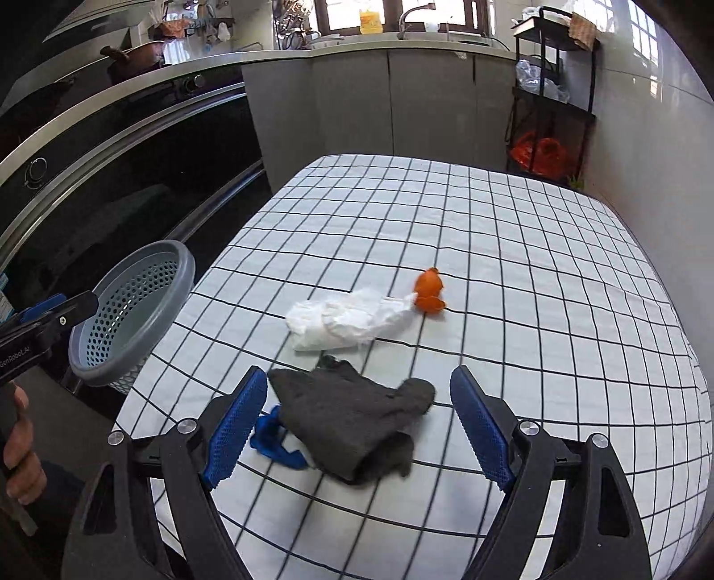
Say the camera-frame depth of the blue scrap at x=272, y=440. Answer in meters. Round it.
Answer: ~0.18 m
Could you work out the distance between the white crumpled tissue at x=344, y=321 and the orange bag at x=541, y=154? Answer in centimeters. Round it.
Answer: ~86 cm
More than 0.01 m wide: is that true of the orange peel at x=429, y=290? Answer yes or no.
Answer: yes
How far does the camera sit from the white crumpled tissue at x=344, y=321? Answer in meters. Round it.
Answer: ~0.22 m
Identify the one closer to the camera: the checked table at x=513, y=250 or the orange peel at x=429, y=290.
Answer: the orange peel
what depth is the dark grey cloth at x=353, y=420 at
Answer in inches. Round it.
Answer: ~6 in
